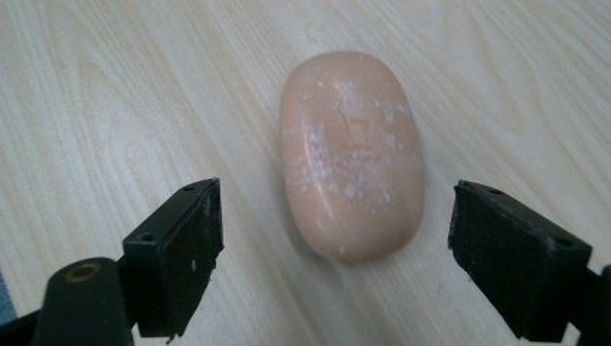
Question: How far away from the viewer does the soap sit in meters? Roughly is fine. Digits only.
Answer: 0.12

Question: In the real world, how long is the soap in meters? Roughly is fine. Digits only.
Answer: 0.09

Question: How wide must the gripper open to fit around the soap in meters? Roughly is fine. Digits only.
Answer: 0.06

